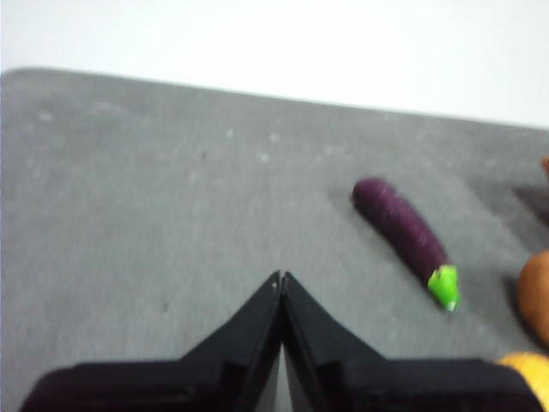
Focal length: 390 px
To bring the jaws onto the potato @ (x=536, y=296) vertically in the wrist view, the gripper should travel 9.9 centimetres down.
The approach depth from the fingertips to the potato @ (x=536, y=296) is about 14.3 centimetres.
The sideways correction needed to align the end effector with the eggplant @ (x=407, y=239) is 11.6 centimetres to the right.
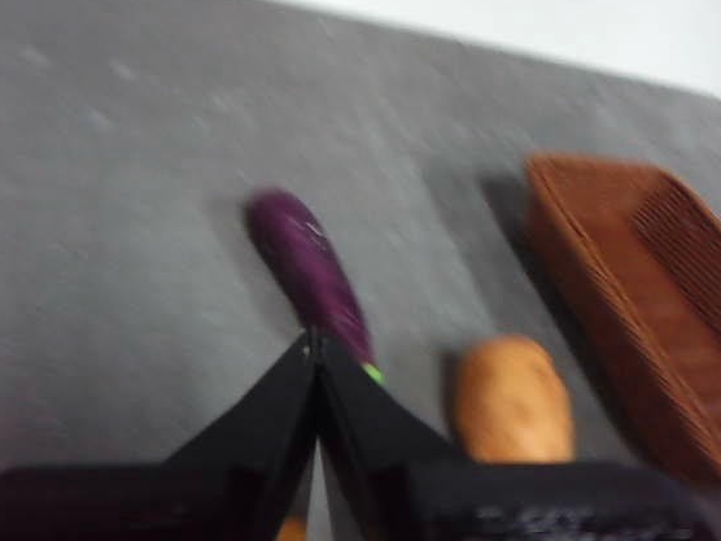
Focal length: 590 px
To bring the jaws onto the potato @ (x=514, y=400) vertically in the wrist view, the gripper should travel 12.8 centimetres down.
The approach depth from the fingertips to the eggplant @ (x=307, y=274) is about 21.7 centimetres.
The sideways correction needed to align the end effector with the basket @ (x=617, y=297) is 21.1 centimetres to the right.
